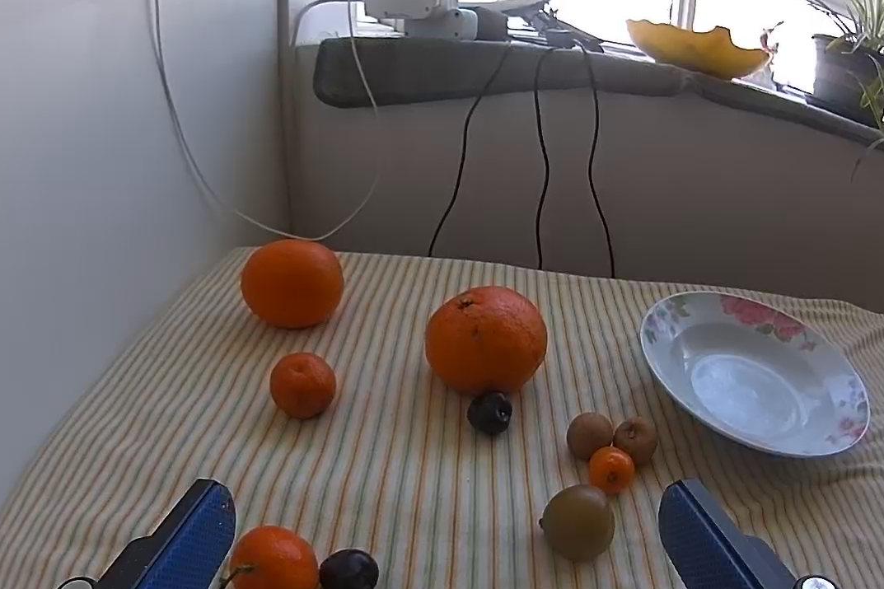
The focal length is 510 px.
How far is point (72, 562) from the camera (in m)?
0.182
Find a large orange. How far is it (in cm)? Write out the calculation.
Position in the image: (487, 340)
Opposite edges: (425, 343), (546, 336)
Size in pixels = √((546 - 425)² + (343 - 336)²) = 121 px
Physical size ≈ 7.1 cm
Distance = focal length × physical size / size in pixels = 510 × 7.1 / 121 = 29.9 cm
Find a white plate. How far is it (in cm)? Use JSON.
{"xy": [743, 366], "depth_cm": 32.2}
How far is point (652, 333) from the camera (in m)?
0.322
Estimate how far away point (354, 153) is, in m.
0.565
